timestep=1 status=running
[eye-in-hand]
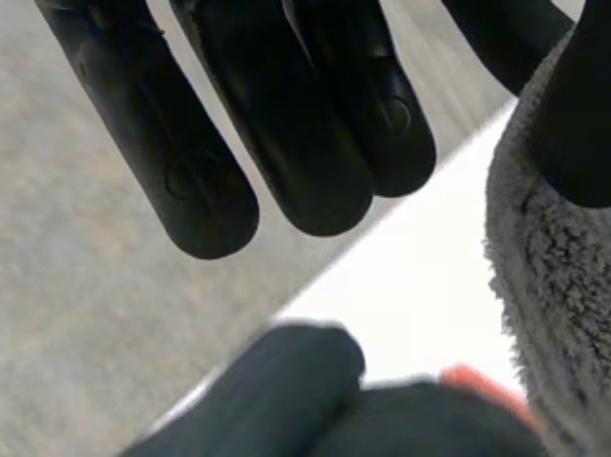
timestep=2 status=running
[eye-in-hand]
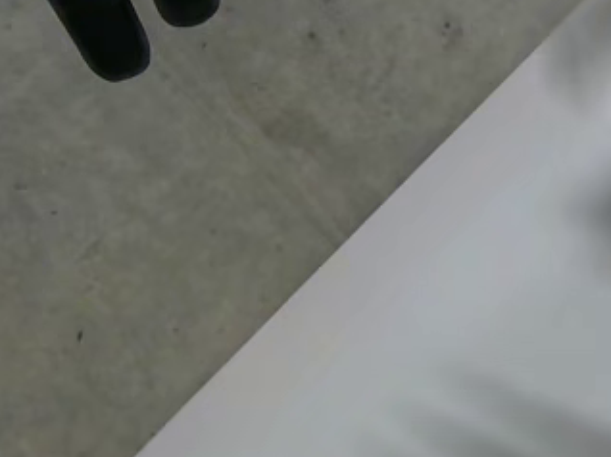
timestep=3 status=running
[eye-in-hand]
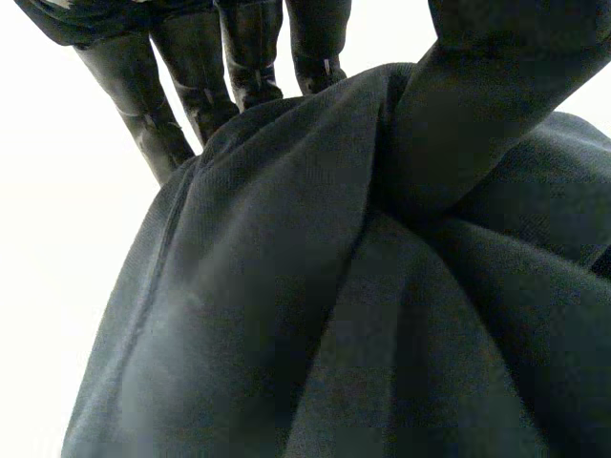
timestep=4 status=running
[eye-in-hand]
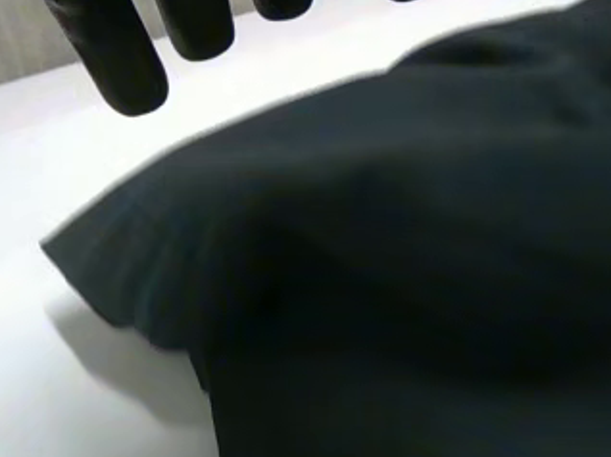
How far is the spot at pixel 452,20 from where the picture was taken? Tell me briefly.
59.8 cm or so.
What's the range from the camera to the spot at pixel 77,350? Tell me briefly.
Maybe 28.4 cm.
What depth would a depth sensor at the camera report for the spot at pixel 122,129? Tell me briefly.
Roughly 50.6 cm.
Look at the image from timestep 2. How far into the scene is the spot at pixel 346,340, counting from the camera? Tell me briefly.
Somewhere near 50.2 cm.
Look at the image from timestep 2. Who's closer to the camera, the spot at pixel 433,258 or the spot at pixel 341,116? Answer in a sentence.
It's the spot at pixel 433,258.
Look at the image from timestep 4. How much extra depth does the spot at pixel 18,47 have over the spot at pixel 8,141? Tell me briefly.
16.2 cm more distance.
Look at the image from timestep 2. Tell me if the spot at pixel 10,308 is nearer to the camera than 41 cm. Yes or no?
No.
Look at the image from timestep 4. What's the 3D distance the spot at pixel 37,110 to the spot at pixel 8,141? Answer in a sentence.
It's about 6.7 cm.
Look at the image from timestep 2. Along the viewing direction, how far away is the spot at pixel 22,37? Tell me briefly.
Depth: 59.3 cm.
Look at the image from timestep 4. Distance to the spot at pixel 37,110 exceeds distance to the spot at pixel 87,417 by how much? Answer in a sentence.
I'd say 34.4 cm.
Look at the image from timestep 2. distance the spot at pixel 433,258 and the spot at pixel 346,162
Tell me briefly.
19.6 cm
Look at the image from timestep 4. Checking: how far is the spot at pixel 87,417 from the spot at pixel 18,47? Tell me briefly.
Around 52.6 cm, point to point.
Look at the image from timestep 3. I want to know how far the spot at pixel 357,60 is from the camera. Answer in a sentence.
It's 59.6 cm away.
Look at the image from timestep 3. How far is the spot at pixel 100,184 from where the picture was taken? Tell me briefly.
57.1 cm, roughly.
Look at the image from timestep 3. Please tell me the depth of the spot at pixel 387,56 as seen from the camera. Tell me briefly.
Estimated at 59.6 cm.
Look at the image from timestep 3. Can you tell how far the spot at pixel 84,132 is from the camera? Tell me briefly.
Around 58.4 cm.
